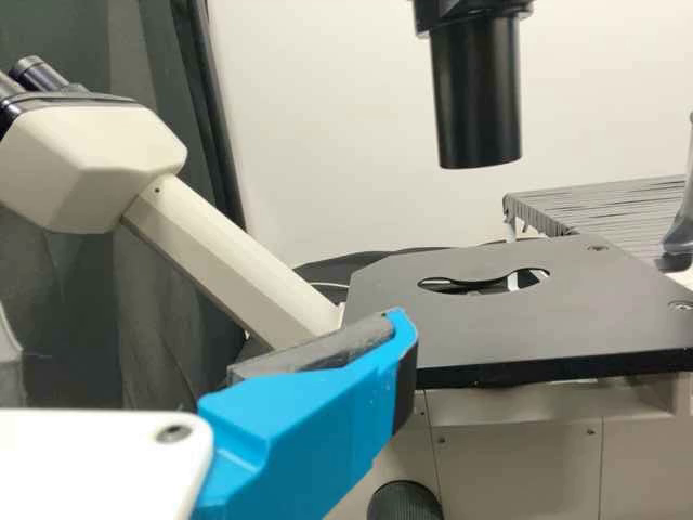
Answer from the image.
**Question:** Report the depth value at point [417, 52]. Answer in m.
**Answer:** approximately 0.912 m

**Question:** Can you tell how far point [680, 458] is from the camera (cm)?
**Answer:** approximately 25.3 cm

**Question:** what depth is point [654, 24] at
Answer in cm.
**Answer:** approximately 84.6 cm

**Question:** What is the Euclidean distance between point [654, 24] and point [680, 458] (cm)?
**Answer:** approximately 87.4 cm

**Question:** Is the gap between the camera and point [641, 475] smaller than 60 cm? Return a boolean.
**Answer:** true

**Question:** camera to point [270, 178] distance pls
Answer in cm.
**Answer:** approximately 103.6 cm

